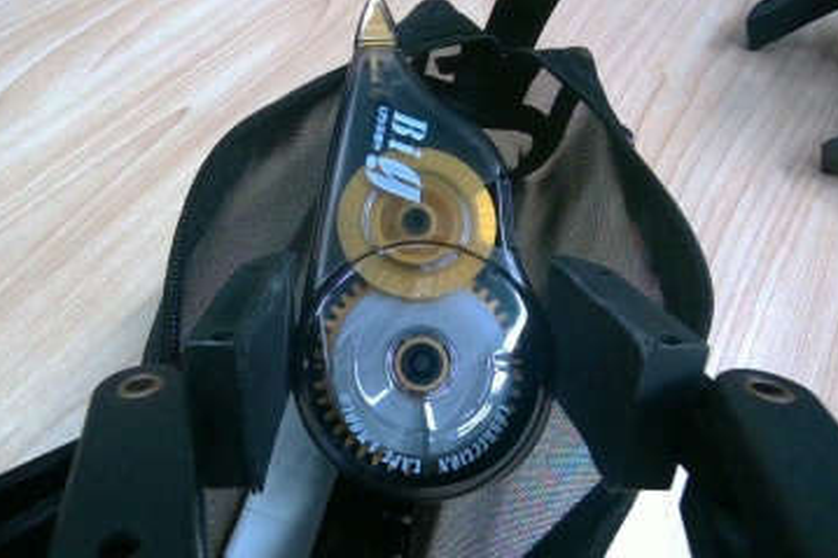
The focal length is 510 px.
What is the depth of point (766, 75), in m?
0.25
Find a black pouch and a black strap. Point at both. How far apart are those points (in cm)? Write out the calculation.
Black pouch: pixel (510, 87), depth ≈ 15.8 cm
Black strap: pixel (519, 26), depth ≈ 15.4 cm
Difference across the image ≈ 1.7 cm
Depth difference = 15.8 - 15.4 = 0.4 cm
Total distance = √(difference across the image² + depth difference²) = √(1.7² + 0.4²) = 1.7 cm
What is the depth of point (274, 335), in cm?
8.6
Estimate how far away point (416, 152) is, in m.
0.11
